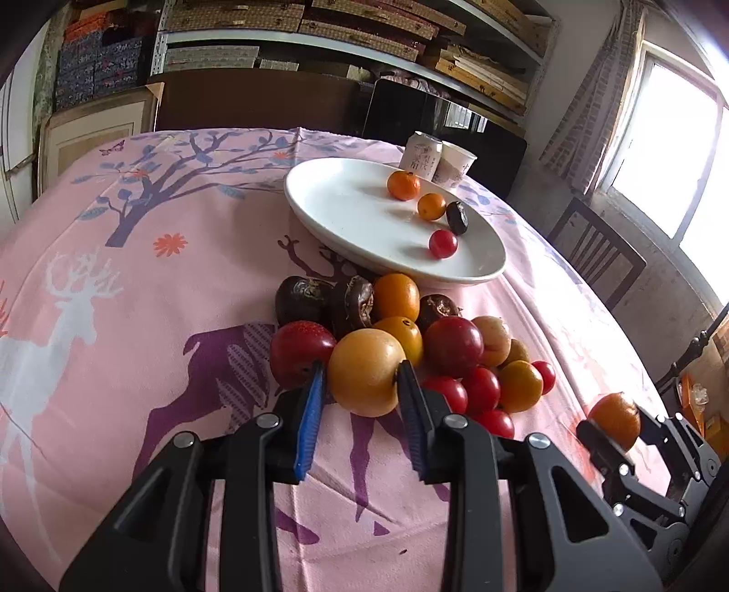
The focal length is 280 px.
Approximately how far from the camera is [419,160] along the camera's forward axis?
1.407 ft

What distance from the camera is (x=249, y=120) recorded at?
2.894 feet

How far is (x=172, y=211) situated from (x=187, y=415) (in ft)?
0.698

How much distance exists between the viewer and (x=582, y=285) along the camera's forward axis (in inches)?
14.23

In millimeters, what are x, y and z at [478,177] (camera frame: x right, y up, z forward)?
(626, 653, 1301)

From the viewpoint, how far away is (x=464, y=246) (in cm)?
32.2

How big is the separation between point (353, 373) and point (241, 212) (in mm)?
214

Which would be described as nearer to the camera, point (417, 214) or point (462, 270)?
point (462, 270)

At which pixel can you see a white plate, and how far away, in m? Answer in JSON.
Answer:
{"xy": [347, 217], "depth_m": 0.288}

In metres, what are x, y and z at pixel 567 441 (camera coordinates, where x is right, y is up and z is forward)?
(0.167, -0.115, 0.159)

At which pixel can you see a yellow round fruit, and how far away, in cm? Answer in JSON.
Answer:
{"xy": [367, 371], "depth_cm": 11.3}

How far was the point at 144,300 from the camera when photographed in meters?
0.154

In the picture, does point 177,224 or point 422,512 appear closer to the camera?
point 422,512

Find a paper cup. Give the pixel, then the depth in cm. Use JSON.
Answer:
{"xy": [455, 169], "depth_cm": 44.8}

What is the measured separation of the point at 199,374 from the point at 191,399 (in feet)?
0.054

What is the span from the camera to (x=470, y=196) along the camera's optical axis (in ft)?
1.596

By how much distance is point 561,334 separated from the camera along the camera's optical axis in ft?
0.850

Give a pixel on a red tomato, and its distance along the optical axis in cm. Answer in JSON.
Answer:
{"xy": [444, 244], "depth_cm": 26.3}

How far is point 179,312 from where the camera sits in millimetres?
159

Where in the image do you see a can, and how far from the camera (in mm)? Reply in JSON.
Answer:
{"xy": [422, 155], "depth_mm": 423}

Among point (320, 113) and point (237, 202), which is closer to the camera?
point (237, 202)

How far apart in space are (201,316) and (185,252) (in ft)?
0.237
